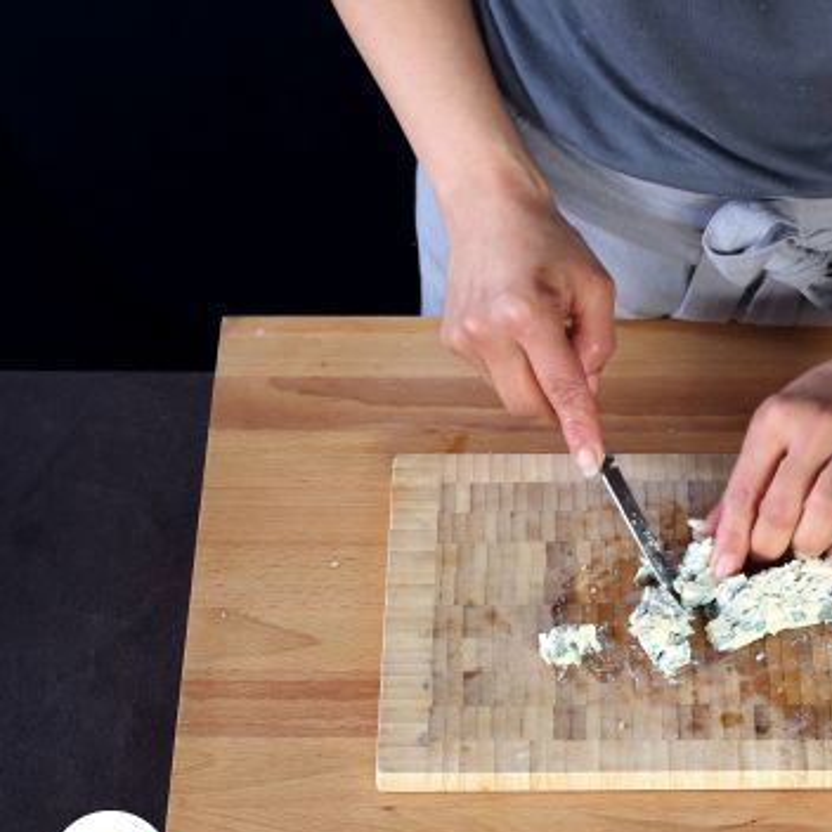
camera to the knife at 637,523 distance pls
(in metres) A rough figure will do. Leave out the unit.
1.44

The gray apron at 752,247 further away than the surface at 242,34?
no

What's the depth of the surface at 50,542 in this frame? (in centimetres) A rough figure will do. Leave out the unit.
159

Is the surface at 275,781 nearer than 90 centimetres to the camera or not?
no

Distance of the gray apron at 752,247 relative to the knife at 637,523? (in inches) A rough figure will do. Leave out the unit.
7

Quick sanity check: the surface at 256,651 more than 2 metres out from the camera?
no

